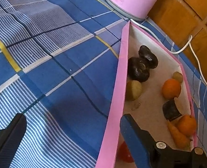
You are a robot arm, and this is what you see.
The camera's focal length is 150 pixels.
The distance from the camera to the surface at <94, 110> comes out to 17 centimeters.
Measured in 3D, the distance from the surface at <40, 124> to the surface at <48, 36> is 13 centimeters.
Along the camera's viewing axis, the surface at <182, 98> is 29 centimeters out.
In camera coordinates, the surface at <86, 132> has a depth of 15 centimeters.
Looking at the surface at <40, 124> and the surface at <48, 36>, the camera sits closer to the surface at <40, 124>.
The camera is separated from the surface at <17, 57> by 15 centimeters.
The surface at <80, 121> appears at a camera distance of 16 centimeters.
